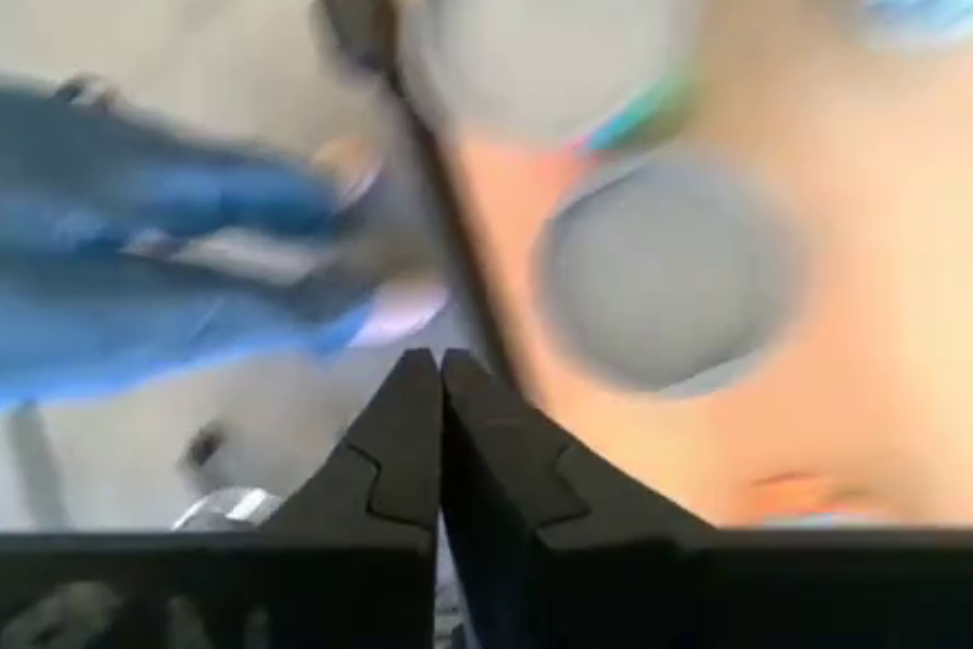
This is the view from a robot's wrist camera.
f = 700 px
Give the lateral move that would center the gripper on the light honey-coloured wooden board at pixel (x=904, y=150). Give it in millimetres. Should be 137 millimetres to the right.
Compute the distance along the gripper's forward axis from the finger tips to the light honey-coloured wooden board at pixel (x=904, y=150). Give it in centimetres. About 10 centimetres along the axis.
